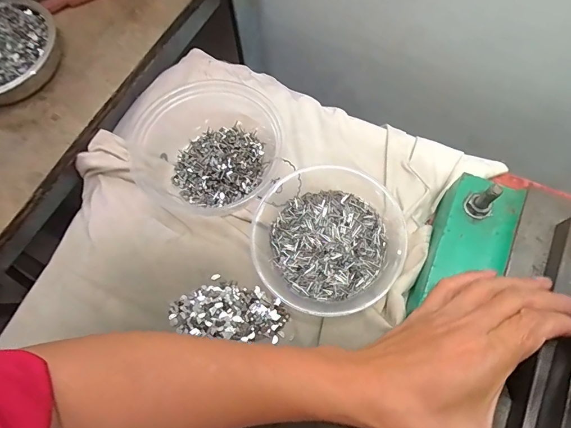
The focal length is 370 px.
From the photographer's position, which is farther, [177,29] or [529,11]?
[177,29]

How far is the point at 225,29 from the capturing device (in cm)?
53.3

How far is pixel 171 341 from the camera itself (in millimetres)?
243

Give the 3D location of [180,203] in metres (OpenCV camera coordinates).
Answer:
(-0.102, -0.011, 0.363)

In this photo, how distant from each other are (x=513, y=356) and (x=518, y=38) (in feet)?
1.12

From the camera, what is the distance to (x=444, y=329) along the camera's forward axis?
21.9 cm

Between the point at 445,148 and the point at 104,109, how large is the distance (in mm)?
344

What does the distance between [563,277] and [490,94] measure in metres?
0.30

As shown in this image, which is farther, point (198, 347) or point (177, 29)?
point (177, 29)

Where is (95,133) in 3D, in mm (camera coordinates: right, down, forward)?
(-190, -80, 373)

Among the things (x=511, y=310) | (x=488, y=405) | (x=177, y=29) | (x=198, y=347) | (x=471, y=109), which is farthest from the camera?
(x=471, y=109)

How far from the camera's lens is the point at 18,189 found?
0.35 meters

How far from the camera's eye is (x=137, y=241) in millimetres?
348

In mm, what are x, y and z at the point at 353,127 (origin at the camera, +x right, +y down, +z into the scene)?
(71, -89, 388)

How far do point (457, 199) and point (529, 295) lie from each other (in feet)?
0.33

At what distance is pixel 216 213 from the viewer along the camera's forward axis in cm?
35.6

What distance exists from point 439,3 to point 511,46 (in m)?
0.09

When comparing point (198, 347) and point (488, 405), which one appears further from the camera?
point (198, 347)

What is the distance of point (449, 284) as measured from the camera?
0.840ft

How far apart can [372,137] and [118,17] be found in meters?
0.29

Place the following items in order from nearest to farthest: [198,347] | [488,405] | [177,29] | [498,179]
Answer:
1. [488,405]
2. [198,347]
3. [498,179]
4. [177,29]

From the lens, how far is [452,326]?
0.719ft

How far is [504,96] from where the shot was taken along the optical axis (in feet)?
1.51
